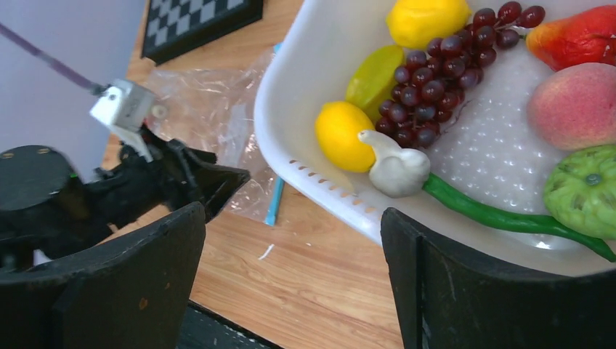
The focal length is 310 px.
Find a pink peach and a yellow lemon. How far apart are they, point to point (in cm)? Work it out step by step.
Pink peach: pixel (569, 108), depth ≈ 23.7 cm
Yellow lemon: pixel (343, 120), depth ≈ 32.6 cm
Gap across the image ≈ 16.4 cm
Depth gap = 32.6 - 23.7 = 8.9 cm
Total distance = √(gap across the image² + depth gap²) = √(16.4² + 8.9²) = 18.7 cm
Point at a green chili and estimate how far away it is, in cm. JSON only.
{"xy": [501, 219], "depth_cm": 28.8}
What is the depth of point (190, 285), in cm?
13.1
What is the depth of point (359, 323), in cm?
35.7
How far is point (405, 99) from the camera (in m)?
0.317
